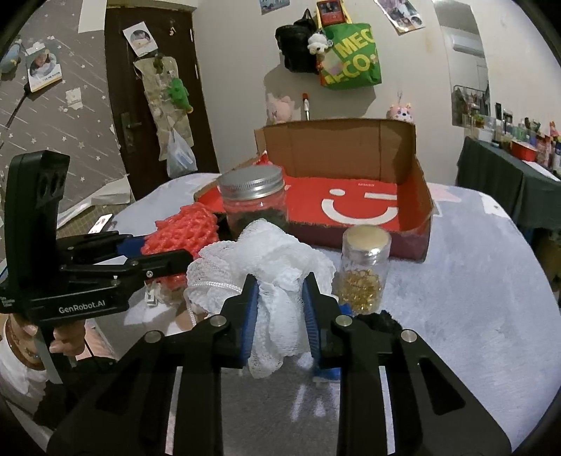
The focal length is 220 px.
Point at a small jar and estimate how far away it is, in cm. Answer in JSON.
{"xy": [252, 192], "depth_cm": 16.3}
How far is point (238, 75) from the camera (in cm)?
126.1
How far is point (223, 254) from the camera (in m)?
0.122
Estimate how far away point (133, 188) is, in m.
1.070
